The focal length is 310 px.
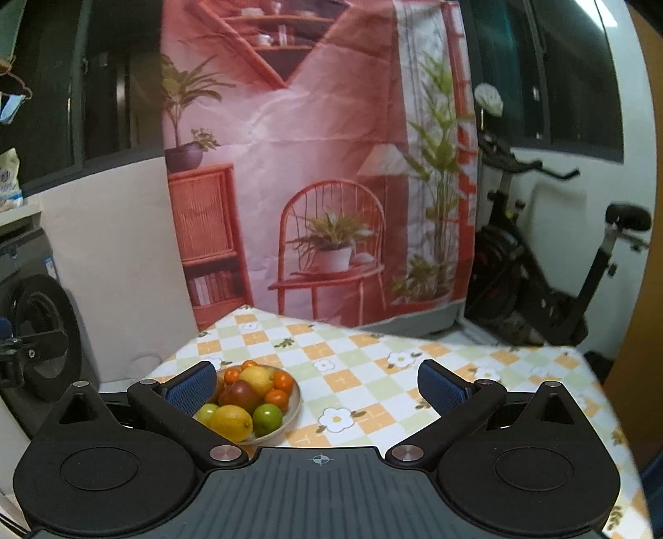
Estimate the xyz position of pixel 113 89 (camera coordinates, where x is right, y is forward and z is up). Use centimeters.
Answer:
(-99.5, 100.3, 96.9)

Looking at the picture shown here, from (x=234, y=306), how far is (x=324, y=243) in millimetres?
393

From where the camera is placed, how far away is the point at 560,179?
1.050 metres

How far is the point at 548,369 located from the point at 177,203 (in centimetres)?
108.9

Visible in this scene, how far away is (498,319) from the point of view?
1360 mm

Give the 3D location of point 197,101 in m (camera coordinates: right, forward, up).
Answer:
(-0.381, 0.776, 0.586)

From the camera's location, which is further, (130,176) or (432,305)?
(432,305)

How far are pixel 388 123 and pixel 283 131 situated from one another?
40.5 centimetres

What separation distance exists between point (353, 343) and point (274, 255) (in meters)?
0.507

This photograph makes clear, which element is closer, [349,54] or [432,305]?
[349,54]

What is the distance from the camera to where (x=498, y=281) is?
132.9 cm

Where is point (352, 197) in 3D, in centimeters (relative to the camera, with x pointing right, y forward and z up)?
(12.2, 108.2, 33.4)

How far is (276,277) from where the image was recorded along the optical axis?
1.086 metres

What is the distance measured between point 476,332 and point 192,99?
1.598 meters

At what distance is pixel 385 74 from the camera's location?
0.936m

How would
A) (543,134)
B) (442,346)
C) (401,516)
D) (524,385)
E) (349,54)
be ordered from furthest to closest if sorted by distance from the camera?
(543,134)
(349,54)
(442,346)
(524,385)
(401,516)

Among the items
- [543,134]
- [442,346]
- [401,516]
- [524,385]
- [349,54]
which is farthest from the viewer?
[543,134]

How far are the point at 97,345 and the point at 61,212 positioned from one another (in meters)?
0.647

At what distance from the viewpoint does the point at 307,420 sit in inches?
18.40

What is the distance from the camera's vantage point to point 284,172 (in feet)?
3.162

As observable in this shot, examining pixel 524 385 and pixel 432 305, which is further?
pixel 432 305

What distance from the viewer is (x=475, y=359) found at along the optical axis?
1.867 ft

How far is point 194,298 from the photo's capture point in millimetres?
996
